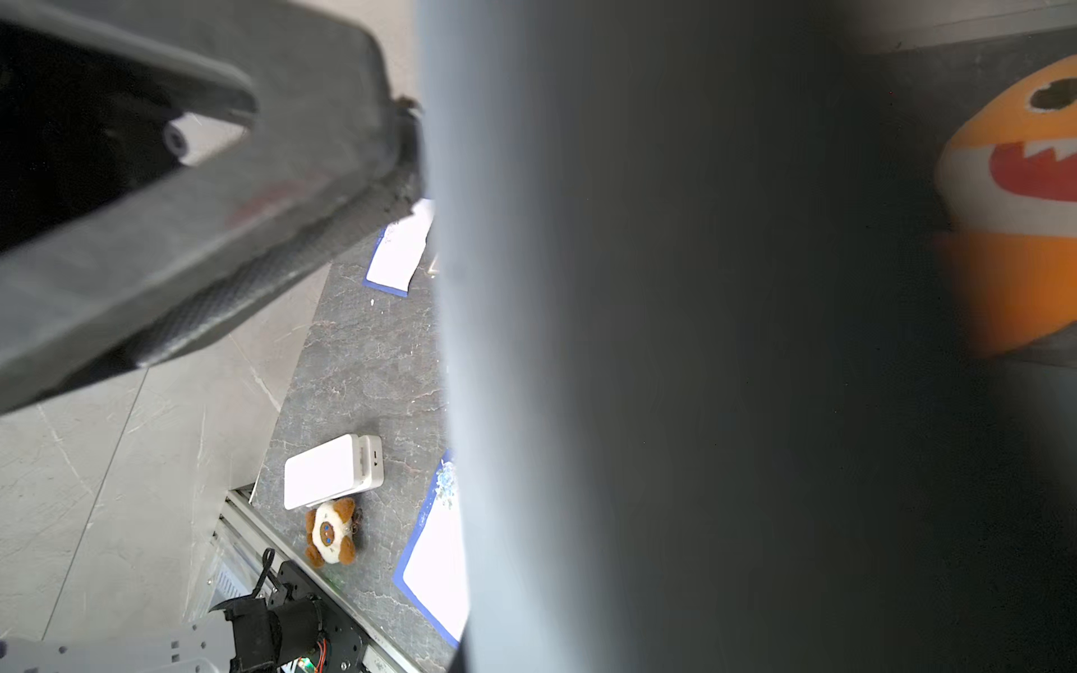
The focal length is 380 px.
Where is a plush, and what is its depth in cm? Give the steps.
Location: (331, 548)
Endpoints: (307, 532), (352, 532)
Size in pixels = 352 − 307 = 45 px
Real size ≈ 6.4 cm
Distance = focal length × real size ÷ size in pixels = 380 × 6.4 ÷ 45 = 54.0 cm
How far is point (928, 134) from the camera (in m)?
0.329
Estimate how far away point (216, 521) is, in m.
0.683
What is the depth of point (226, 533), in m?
0.659
